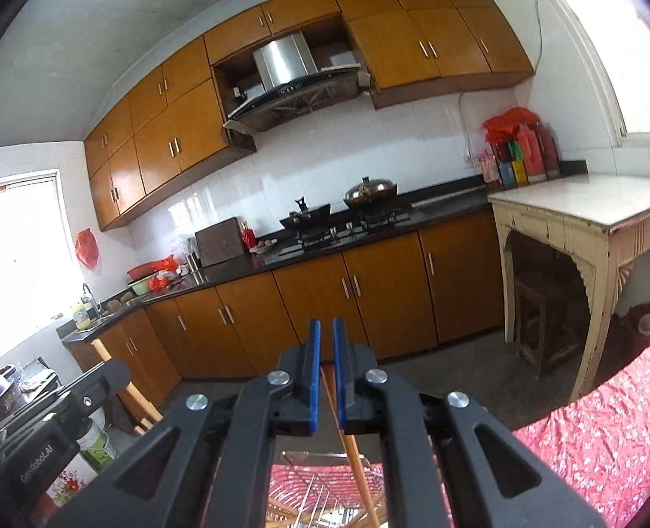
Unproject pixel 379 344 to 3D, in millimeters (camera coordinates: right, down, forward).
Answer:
(300, 445, 1389)

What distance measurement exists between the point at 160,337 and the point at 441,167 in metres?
2.360

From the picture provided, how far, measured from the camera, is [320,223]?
4.857 ft

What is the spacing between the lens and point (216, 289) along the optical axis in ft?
4.722

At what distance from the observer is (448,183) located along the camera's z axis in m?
1.578

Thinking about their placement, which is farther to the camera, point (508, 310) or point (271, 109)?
point (271, 109)

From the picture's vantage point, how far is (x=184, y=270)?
6.551 ft

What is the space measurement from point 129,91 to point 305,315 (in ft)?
7.347

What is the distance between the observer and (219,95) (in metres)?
1.314

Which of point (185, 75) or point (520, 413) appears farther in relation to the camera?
point (185, 75)

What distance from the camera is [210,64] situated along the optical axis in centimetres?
123.8

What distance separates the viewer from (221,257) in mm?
1915

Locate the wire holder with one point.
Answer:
[323,510]

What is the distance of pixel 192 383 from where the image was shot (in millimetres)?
1735

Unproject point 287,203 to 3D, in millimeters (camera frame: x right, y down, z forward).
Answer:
(-262, -424, 1811)

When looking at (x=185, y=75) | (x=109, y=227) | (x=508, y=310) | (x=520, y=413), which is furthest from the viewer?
(x=109, y=227)

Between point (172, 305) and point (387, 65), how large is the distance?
1.974m

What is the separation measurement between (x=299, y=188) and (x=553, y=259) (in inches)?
63.69
